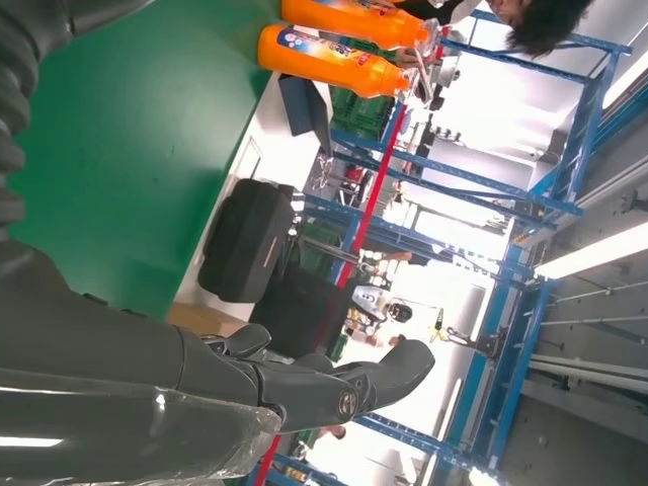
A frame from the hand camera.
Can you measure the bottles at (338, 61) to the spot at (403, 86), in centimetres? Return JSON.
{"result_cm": 12.0}
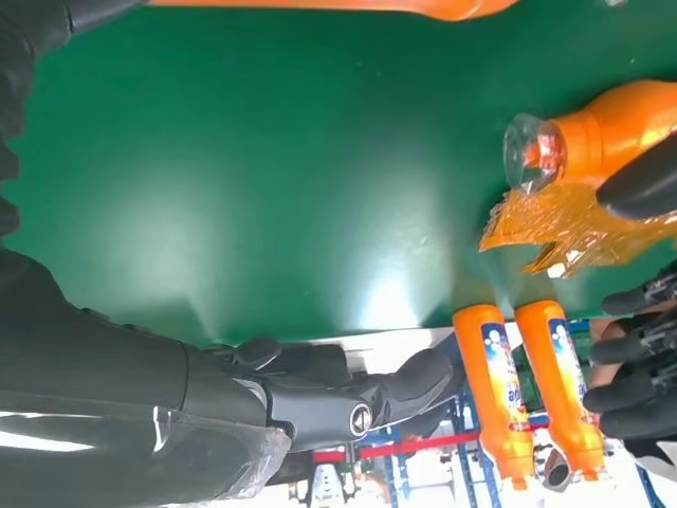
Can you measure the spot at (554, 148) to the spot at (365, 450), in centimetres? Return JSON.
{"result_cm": 246.4}
